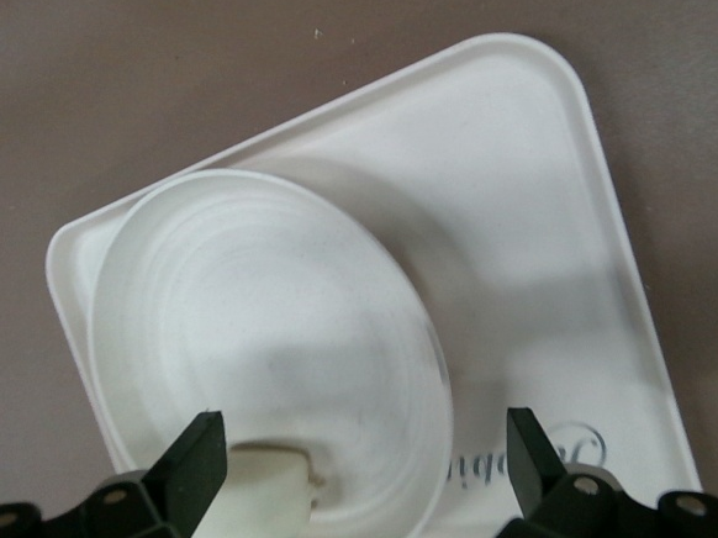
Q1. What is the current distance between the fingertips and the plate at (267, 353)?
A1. approx 9.7 cm

